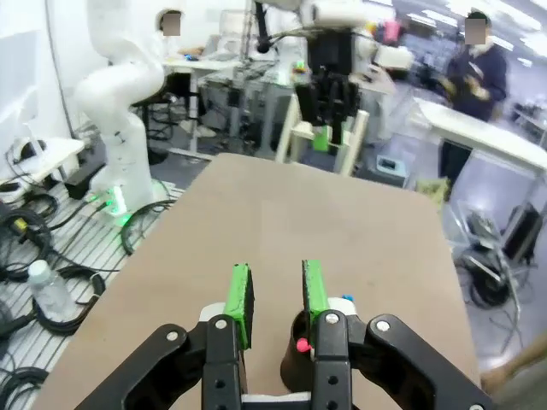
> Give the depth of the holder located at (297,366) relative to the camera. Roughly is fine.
Approx. 31 cm.
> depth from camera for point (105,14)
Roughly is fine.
Approx. 50 cm.
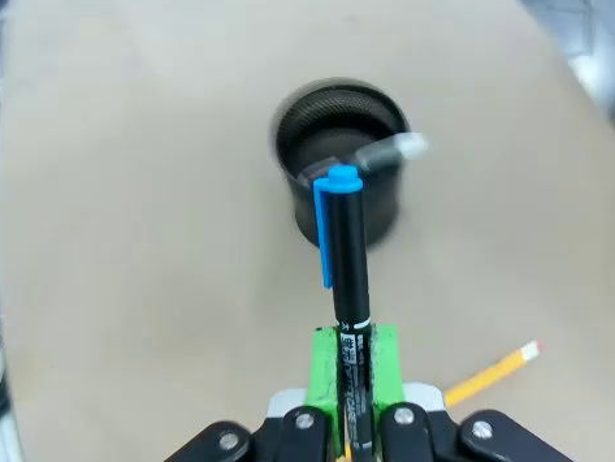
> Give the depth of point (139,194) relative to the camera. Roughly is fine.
Approx. 39 cm.
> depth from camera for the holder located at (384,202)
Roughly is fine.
Approx. 29 cm.
